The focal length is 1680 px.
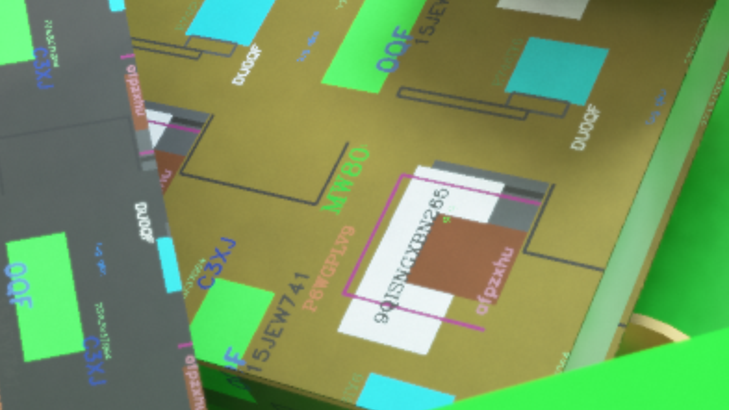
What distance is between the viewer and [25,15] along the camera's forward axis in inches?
16.57

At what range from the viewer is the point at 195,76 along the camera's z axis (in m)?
0.474

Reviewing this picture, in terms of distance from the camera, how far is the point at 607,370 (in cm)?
22.3

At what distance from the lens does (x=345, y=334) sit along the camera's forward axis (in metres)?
0.410

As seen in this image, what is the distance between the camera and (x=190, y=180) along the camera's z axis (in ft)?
1.487

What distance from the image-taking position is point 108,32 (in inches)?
16.59

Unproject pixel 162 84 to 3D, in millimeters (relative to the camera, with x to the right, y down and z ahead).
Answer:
(-58, -34, 477)

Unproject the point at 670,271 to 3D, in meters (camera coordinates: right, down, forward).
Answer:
(0.086, 0.019, 0.473)

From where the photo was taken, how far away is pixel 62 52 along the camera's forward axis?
41.8 cm

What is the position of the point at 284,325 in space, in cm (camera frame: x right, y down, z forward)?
(-2.0, 3.0, 41.7)

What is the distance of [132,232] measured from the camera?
0.400m

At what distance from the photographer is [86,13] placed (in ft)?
1.387
